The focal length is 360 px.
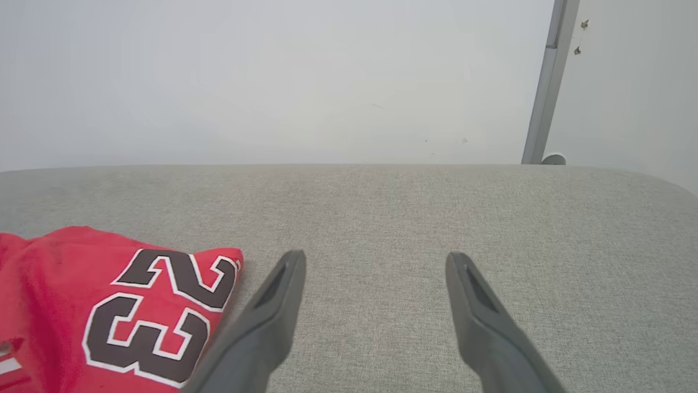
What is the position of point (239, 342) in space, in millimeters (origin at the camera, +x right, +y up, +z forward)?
(-23, -31, 75)

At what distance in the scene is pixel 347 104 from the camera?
596 millimetres

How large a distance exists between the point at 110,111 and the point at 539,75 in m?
0.730

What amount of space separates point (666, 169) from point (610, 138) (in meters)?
0.140

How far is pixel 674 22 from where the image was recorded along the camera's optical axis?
0.497 m

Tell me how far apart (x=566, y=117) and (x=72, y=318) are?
0.703 m

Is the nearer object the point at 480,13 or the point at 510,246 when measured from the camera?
the point at 510,246

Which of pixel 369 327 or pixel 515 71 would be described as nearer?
pixel 369 327

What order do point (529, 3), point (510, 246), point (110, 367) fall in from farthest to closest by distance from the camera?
point (529, 3) > point (510, 246) > point (110, 367)

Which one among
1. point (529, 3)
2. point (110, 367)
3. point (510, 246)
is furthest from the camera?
point (529, 3)

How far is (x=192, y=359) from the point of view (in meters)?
0.220

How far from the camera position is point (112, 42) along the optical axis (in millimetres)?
580

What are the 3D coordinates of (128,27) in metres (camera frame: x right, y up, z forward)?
(-0.343, 0.263, 0.565)

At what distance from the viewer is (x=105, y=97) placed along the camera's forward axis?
63.4 cm

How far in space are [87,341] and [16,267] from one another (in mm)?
94

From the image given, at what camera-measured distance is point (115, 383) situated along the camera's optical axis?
0.679ft

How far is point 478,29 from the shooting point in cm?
51.0

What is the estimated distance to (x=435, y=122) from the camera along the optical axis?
23.43 inches

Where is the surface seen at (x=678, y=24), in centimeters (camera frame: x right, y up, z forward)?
(50.6, 26.5, 49.8)

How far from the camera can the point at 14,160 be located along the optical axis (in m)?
0.728

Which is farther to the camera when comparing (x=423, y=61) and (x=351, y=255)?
(x=423, y=61)

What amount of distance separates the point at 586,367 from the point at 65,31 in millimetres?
797

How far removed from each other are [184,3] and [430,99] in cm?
40.0
